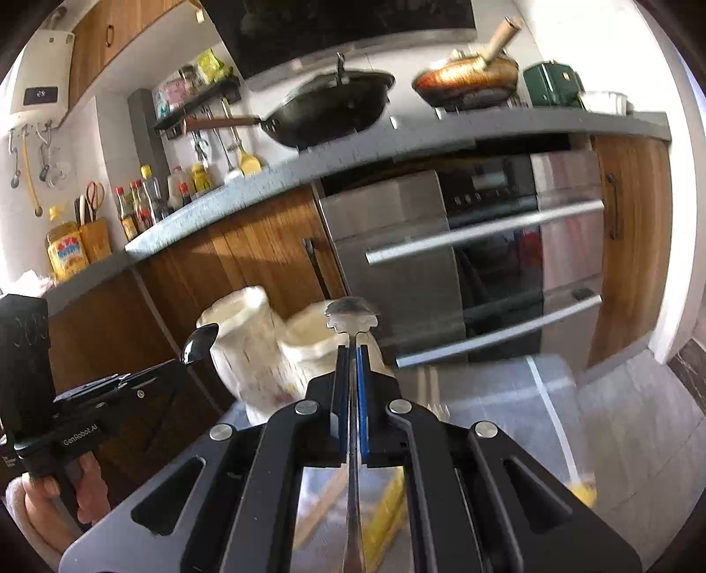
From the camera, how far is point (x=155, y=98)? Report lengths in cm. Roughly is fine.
72 centimeters
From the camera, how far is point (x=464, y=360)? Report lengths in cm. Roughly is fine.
53 centimeters
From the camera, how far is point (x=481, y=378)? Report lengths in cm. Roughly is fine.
27 centimeters
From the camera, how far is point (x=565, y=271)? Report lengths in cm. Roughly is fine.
44 centimeters
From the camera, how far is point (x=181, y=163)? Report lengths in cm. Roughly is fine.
90 centimeters
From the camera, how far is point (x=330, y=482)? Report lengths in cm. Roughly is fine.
21 centimeters
